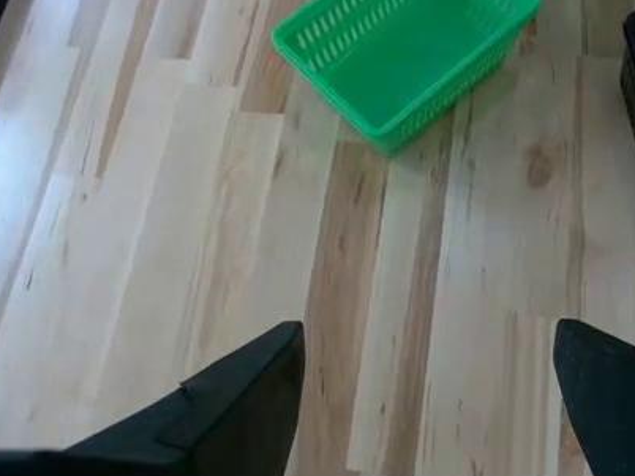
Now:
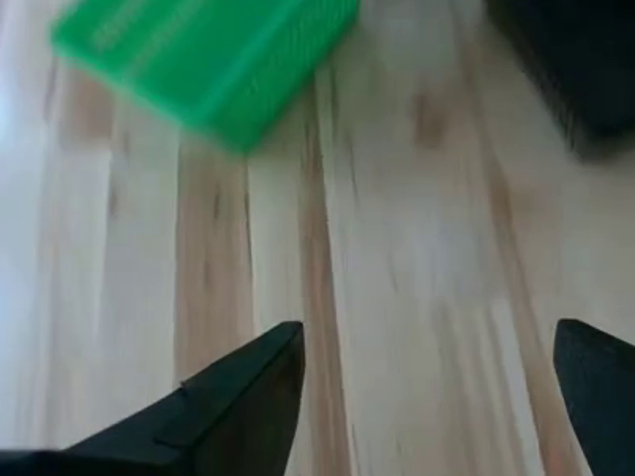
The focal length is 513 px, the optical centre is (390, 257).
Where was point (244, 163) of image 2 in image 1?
[387, 161]
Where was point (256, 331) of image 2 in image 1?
[372, 293]
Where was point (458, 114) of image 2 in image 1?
[563, 166]
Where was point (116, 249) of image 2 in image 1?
[276, 201]
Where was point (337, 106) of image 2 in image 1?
[469, 133]
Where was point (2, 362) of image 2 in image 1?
[178, 265]
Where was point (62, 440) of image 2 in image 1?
[215, 333]
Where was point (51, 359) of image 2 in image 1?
[215, 273]
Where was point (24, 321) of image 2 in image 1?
[198, 239]
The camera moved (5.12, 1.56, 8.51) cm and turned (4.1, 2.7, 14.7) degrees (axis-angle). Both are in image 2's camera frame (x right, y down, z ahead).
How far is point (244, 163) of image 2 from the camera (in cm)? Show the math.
In image 1: (387, 161)
Lens distortion: small
Without the rotation = (387, 161) rotated by (-4.1, -2.7, -14.7) degrees = (344, 205)
Disparity in x = 344 − 244 = 100 px
Pixels from centre = 344 − 390 = -46 px
Depth = (focal length × move right − pixels from centre × move ahead) / disparity = (513 × 5.12 − (-46) × 8.51) / 100 = (2626.56 − (-391.46)) / 100 = 3018.02 / 100 = 30.2 cm
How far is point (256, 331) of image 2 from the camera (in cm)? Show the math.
In image 1: (372, 293)
Lens distortion: small
Without the rotation = (372, 293) rotated by (-4.1, -2.7, -14.7) degrees = (362, 336)
Disparity in x = 362 − 256 = 106 px
Pixels from centre = 362 − 390 = -28 px
Depth = (focal length × move right − pixels from centre × move ahead) / disparity = (513 × 5.12 − (-28) × 8.51) / 106 = (2626.56 − (-238.28)) / 106 = 2864.84 / 106 = 27.0 cm
